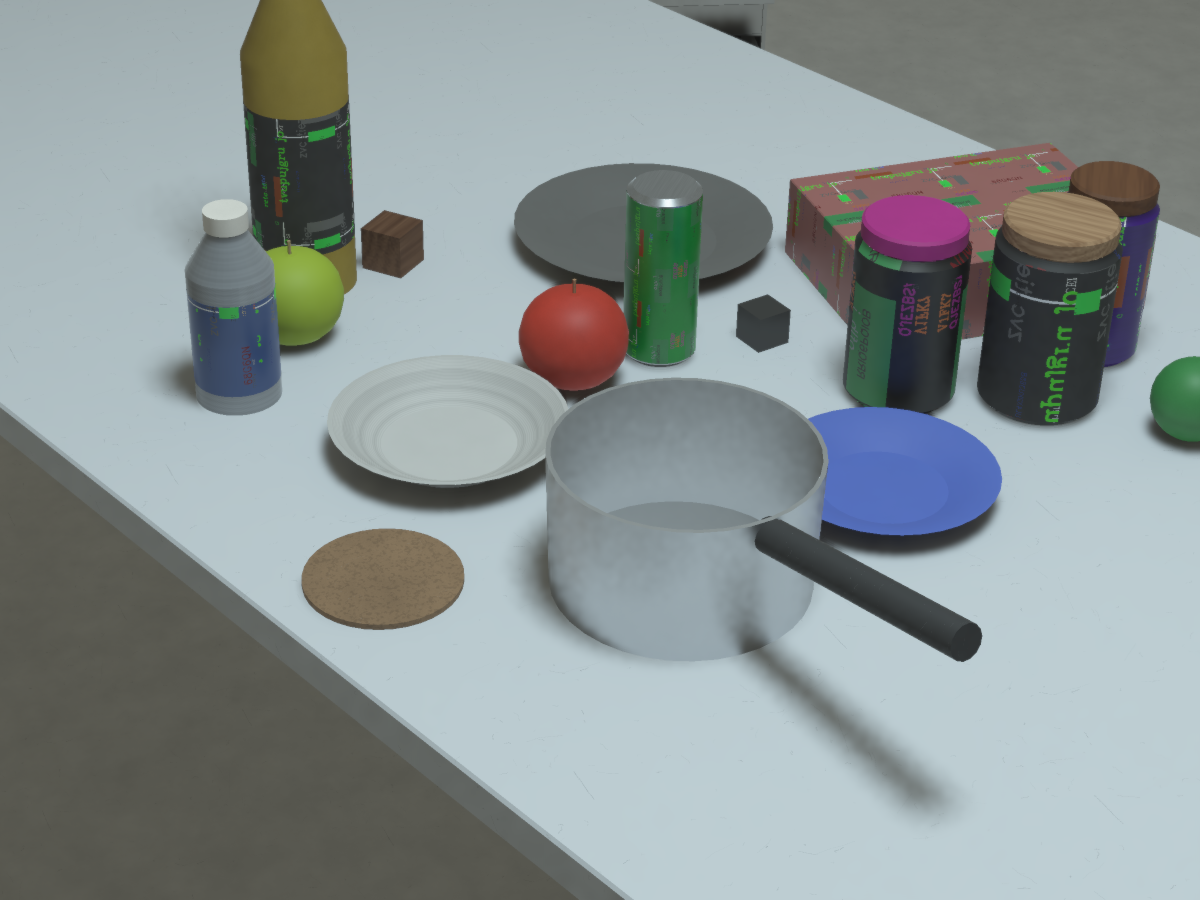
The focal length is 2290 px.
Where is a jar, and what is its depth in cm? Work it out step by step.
Position in the image: (1050, 308)
Edges: (1036, 424), (1065, 193)
Span in the image = sqrt((1065 - 1036)^2 + (424 - 193)^2) = 233 px
Physical span: about 15.9 cm
Depth = focal length * physical span / span in the image = 2290 * 15.9 / 233 = 156.3 cm
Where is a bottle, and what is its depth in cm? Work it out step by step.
Position in the image: (233, 315)
Edges: (223, 199), (241, 414)
Span in the image = sqrt((241 - 223)^2 + (414 - 199)^2) = 216 px
Physical span: about 15.0 cm
Depth = focal length * physical span / span in the image = 2290 * 15.0 / 216 = 159.0 cm
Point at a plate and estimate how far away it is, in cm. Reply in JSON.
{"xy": [903, 471], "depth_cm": 152.5}
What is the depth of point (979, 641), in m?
1.20
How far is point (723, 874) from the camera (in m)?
1.21
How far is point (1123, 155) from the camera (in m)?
3.77
